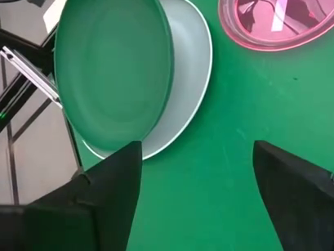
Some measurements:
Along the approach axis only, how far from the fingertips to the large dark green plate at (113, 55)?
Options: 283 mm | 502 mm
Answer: 283 mm
